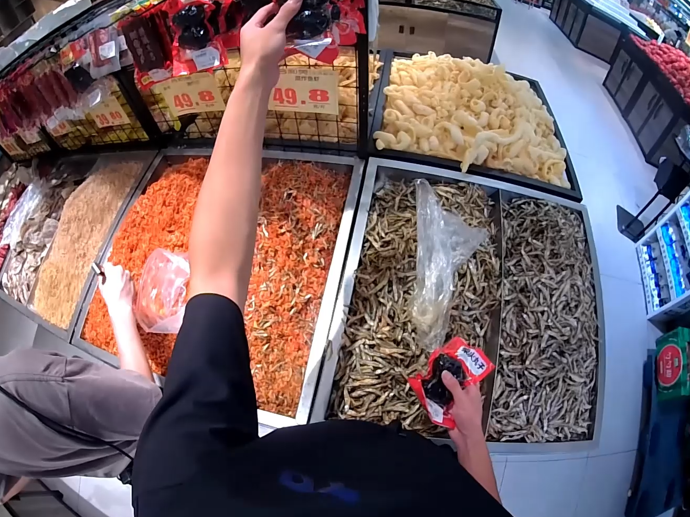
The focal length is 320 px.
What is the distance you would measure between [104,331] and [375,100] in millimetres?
1236

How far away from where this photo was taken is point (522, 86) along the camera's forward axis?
1.099 meters

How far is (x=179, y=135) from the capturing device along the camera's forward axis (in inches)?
43.63

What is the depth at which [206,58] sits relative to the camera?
1.511 feet

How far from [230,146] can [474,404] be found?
53.3cm

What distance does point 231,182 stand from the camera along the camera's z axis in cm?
33.4

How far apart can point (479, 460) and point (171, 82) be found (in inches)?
48.14

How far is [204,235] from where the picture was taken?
0.328 meters

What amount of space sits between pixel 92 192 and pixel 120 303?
68.7 centimetres

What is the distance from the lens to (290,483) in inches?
8.51

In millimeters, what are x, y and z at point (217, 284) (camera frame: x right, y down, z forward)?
(-133, 27, 319)

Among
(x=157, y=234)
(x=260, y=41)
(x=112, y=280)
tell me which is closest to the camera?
(x=260, y=41)

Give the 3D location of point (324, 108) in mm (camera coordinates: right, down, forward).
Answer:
(-54, -427, 844)

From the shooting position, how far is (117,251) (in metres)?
0.787

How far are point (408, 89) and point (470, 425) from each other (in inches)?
44.44

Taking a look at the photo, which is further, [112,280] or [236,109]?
[112,280]

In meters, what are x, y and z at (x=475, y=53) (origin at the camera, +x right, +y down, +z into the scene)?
(1.180, -1.816, 2.256)

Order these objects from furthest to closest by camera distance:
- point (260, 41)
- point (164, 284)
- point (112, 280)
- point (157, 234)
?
point (157, 234) > point (164, 284) > point (112, 280) > point (260, 41)

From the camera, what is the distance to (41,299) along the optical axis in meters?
0.795

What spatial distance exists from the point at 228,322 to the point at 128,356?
1.240ft

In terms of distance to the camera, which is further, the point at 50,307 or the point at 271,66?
the point at 50,307

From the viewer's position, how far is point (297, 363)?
72.8 centimetres

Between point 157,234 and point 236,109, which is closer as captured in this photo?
point 236,109
